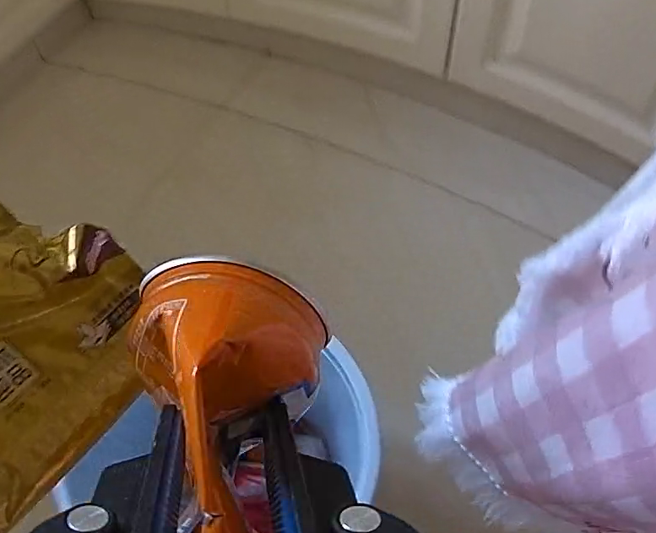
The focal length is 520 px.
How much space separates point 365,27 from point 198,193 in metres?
0.380

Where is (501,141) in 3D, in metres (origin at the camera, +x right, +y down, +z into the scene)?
(0.301, -0.210, 0.837)

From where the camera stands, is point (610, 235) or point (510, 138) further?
point (510, 138)

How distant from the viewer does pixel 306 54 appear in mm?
897

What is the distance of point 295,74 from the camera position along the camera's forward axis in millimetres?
912

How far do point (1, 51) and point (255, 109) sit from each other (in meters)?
0.549

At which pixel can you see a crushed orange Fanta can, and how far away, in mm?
(221,345), 103 mm

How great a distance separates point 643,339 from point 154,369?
11.9cm

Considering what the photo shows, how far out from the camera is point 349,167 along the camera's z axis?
0.804m

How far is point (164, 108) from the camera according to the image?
0.876m

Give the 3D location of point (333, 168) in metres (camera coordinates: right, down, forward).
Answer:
(0.012, -0.152, 0.804)

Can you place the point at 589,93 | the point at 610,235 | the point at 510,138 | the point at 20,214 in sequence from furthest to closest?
1. the point at 510,138
2. the point at 20,214
3. the point at 589,93
4. the point at 610,235

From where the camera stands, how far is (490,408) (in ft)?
0.581

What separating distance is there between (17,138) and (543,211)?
37.11 inches

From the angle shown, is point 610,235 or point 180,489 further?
point 610,235

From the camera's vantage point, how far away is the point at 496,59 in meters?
0.715

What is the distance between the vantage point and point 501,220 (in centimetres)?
76.2

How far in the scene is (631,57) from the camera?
0.585 m
